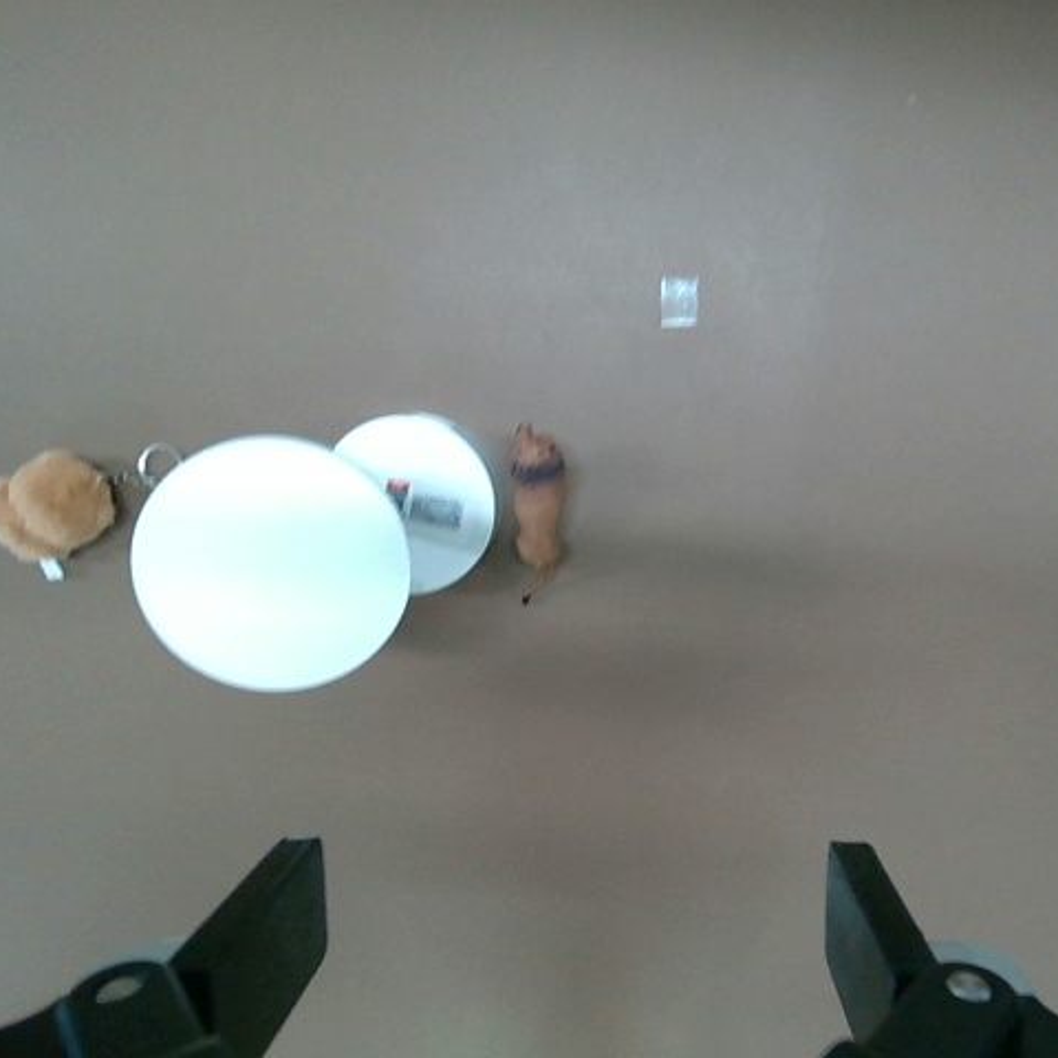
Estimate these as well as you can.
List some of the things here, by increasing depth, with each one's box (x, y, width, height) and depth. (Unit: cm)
- brown dog figurine: [511, 423, 55, 183], 51.6 cm
- clear tape piece: [661, 276, 38, 52], 56.7 cm

